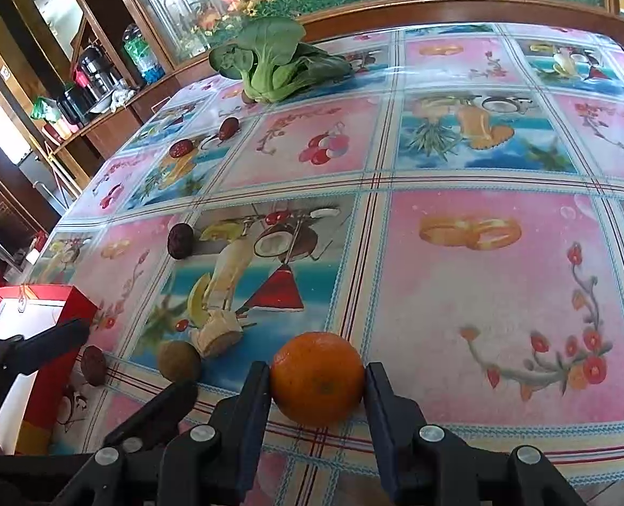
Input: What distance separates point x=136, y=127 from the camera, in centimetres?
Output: Point x=136, y=127 sits about 127.8 centimetres away.
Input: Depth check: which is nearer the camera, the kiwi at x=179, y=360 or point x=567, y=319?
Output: Should be point x=567, y=319.
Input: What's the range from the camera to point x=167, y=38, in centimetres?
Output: 112.4 centimetres or so.
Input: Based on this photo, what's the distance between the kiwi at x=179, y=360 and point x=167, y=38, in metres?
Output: Around 1.515 metres, point to point.
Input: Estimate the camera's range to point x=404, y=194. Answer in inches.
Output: The camera is 7.3 inches from point x=404, y=194.
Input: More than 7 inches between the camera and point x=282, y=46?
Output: Yep
